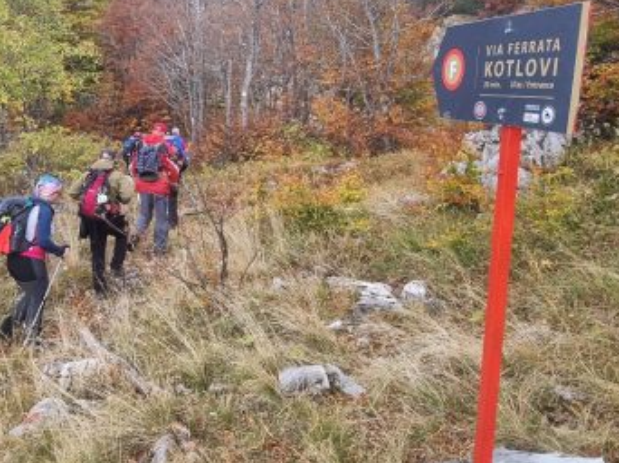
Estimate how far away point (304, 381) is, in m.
3.628
